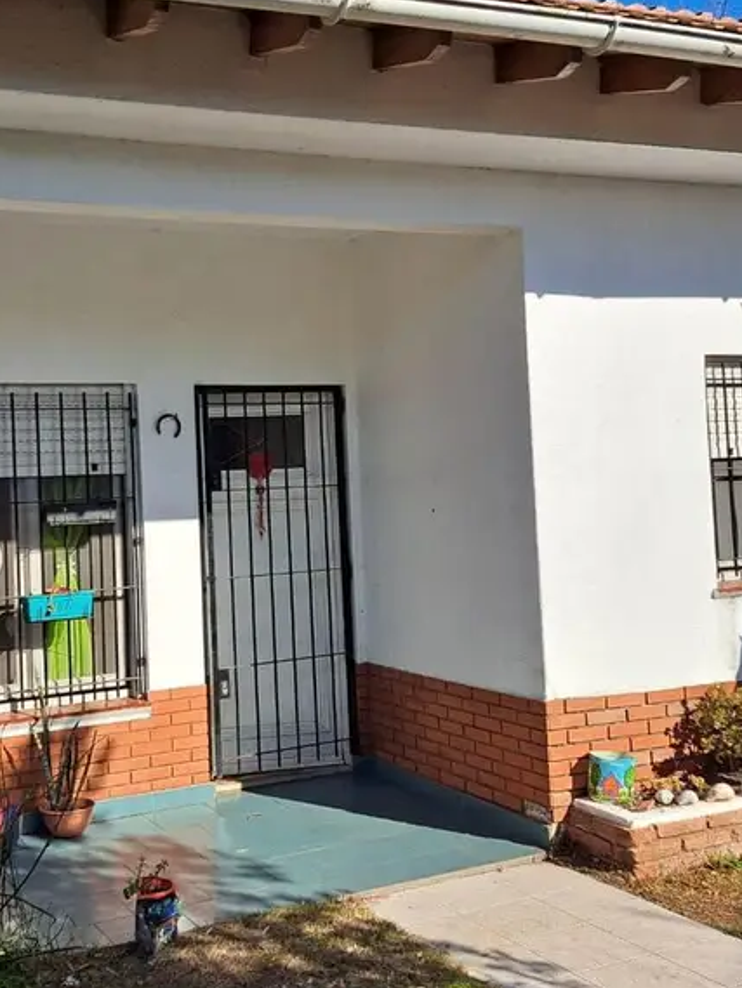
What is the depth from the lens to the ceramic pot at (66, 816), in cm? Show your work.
Edge pixels: (37, 811), (94, 811)
Physical size across the line of sight ≈ 38.3 cm
Apparent size = 94 - 37 = 57 px
Focal length ≈ 1080 px
Distance = focal length × physical size / apparent size = 1080 × 38.3 / 57 = 725.7 cm
